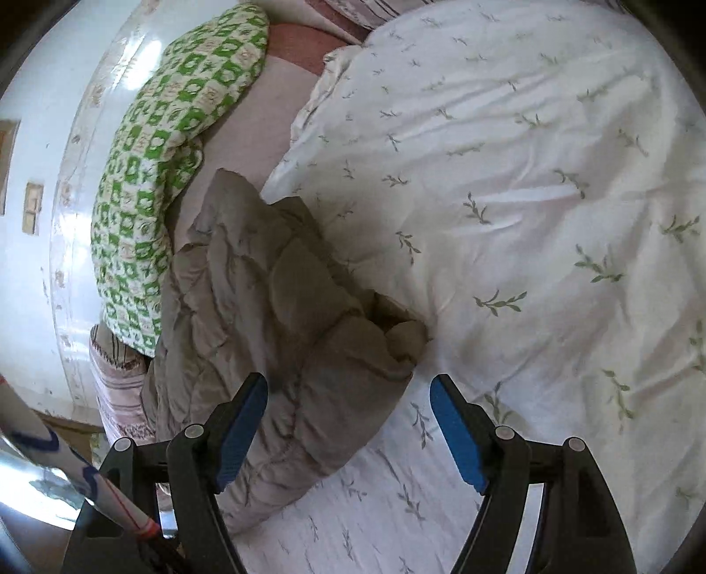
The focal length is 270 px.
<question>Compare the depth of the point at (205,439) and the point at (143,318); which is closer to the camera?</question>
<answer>The point at (205,439).</answer>
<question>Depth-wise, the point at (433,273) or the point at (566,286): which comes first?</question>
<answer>The point at (566,286).</answer>
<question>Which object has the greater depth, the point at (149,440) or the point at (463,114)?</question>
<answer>The point at (149,440).</answer>
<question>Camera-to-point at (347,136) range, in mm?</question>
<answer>248 millimetres.</answer>
